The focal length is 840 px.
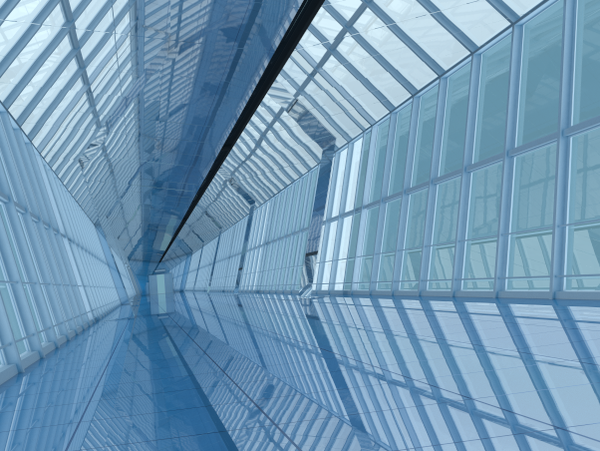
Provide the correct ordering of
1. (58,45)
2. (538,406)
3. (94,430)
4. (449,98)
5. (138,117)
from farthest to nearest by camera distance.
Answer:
(449,98) → (138,117) → (58,45) → (94,430) → (538,406)

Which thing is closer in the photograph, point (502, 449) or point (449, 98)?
point (502, 449)

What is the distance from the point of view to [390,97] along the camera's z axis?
19.8m

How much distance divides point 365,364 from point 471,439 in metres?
3.08

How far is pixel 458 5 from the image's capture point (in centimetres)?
1195

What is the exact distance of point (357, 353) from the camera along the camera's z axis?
25.3ft

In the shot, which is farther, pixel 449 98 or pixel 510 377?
pixel 449 98

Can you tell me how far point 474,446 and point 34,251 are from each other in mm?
12801

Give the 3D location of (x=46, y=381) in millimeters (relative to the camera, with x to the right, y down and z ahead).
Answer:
(-2274, 1342, 8088)

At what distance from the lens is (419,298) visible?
56.3ft

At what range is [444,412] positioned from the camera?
4437mm

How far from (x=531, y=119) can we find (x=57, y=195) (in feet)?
69.4

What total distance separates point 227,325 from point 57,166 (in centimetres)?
1112

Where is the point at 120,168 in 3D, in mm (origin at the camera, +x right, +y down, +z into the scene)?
(-5181, -1591, 24645)

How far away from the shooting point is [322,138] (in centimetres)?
2389

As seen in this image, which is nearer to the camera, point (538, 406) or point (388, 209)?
point (538, 406)

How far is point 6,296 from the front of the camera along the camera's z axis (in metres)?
18.2

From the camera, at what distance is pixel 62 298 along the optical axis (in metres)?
17.2

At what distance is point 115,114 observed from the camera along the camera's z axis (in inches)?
658

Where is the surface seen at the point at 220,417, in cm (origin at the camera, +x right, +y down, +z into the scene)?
(-44, 98, 497)

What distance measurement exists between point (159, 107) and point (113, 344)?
4.82 meters

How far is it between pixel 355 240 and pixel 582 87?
41.0ft

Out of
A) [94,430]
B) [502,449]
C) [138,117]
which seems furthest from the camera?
[138,117]
